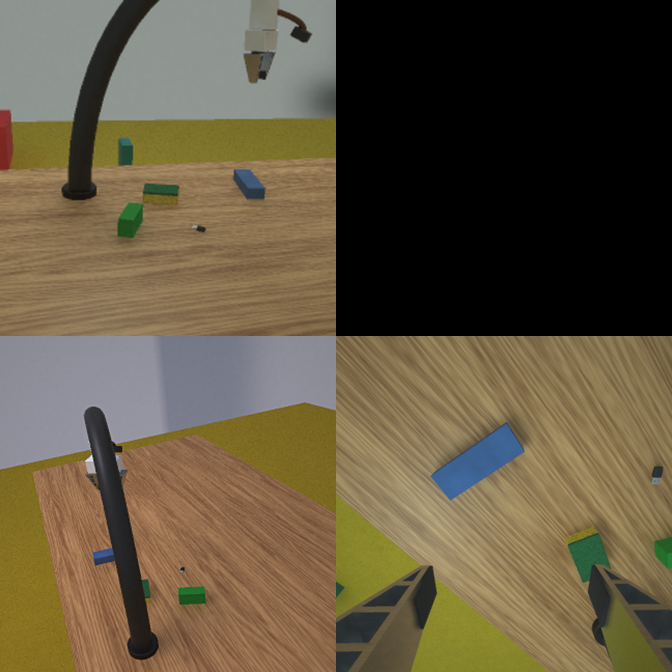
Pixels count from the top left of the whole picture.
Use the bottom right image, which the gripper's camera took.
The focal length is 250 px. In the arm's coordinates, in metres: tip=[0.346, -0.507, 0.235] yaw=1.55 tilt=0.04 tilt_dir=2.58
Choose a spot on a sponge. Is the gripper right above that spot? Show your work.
Sponge: pixel (587, 551)
Spot straight below the gripper: (508, 461)
Offset right in the picture ≈ 0.138 m
Offset up in the picture ≈ -0.162 m
Picture right, in the arm's axes = (cos(yaw), sin(yaw)) = (cos(1.55), sin(1.55)) = (0.021, 1.000)
Picture up, in the arm's axes = (-sin(yaw), cos(yaw)) = (-1.000, 0.021)
Move = offset right × picture right + offset up × picture up = 0.138 × (0.021, 1.000) + (-0.162) × (-1.000, 0.021) = (0.165, 0.135) m
Target = tip + move = (0.346, -0.507) + (0.165, 0.135) = (0.511, -0.372) m
Length of the move = √(0.165² + 0.135²) = 0.213 m
Lined up (within 0.02 m)? 0.213 ≥ 0.02, so no
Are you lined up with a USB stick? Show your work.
USB stick: pixel (657, 474)
Spot straight below the gripper: (508, 461)
Offset right in the picture ≈ 0.250 m
Offset up in the picture ≈ -0.028 m
Picture right, in the arm's axes = (cos(yaw), sin(yaw)) = (cos(1.55), sin(1.55)) = (0.021, 1.000)
Picture up, in the arm's axes = (-sin(yaw), cos(yaw)) = (-1.000, 0.021)
Move = offset right × picture right + offset up × picture up = 0.250 × (0.021, 1.000) + (-0.028) × (-1.000, 0.021) = (0.033, 0.249) m
Target = tip + move = (0.346, -0.507) + (0.033, 0.249) = (0.379, -0.258) m
Length of the move = √(0.033² + 0.249²) = 0.251 m
Lined up (within 0.02 m)? 0.251 ≥ 0.02, so no
